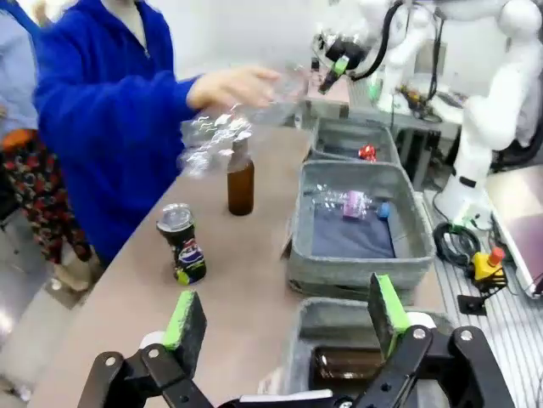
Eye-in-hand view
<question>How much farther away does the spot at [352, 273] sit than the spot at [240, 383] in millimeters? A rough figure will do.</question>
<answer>76</answer>
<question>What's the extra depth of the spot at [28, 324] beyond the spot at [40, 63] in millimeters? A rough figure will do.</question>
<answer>792</answer>
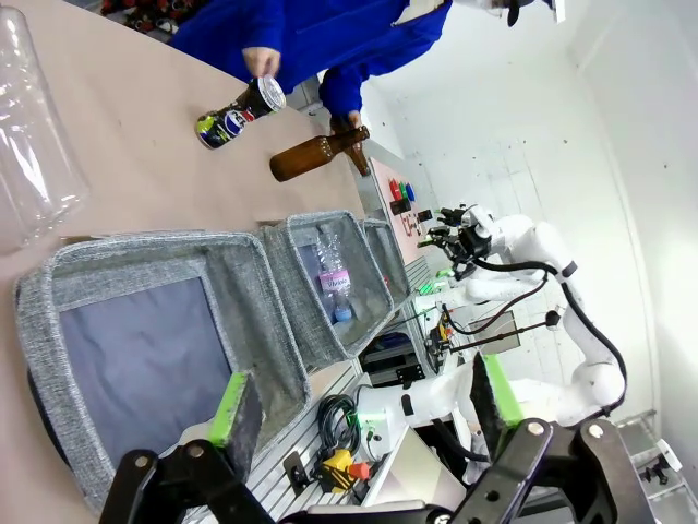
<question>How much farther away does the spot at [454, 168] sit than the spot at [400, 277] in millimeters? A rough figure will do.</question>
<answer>2276</answer>
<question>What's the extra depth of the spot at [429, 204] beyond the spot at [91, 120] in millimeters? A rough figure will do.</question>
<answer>3185</answer>
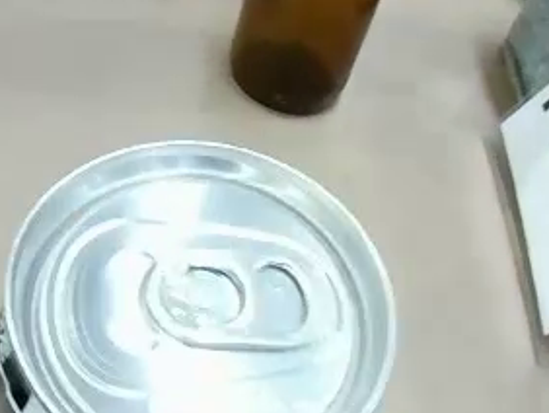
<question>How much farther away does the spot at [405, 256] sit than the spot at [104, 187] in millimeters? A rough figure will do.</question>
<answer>178</answer>
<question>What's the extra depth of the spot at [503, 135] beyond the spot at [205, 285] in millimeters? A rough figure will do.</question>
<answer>230</answer>
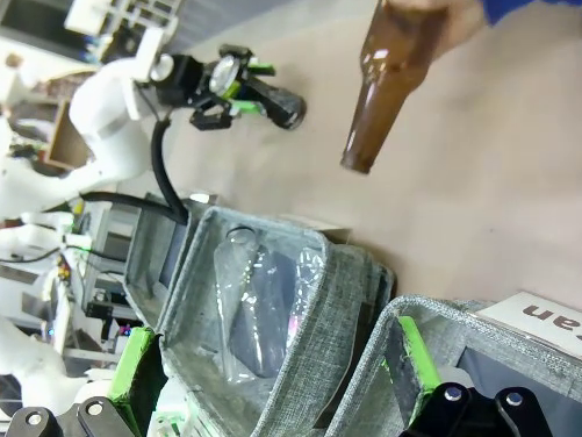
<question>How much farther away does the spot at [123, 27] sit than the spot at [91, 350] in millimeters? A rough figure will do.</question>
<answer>2174</answer>
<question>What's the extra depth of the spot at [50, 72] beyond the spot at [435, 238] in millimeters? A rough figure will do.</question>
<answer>3984</answer>
